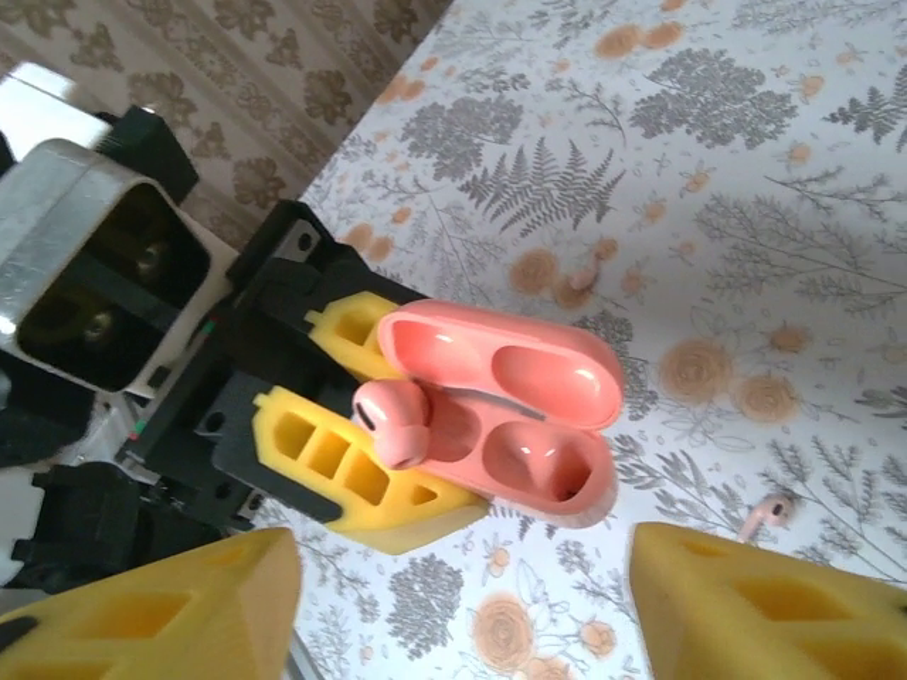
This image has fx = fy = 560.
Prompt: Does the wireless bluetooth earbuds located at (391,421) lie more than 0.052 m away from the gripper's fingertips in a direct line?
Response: no

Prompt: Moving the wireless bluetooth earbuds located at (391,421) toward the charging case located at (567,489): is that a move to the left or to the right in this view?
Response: right

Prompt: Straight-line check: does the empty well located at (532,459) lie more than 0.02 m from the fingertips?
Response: yes

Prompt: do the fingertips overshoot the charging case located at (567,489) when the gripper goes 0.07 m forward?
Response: yes

